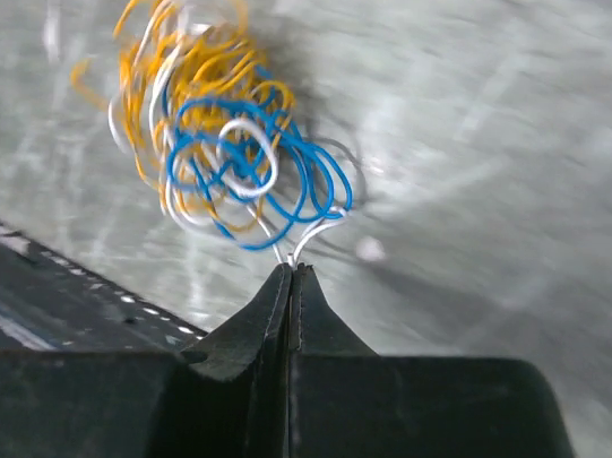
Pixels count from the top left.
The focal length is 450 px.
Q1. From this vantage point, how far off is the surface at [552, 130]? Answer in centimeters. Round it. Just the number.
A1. 13

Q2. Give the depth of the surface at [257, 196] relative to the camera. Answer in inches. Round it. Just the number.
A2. 6

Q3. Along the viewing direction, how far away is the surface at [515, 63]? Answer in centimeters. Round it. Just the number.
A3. 13

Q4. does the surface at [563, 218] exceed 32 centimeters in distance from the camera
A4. no

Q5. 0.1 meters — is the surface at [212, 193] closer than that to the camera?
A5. no

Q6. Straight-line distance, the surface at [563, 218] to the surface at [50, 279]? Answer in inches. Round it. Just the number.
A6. 10

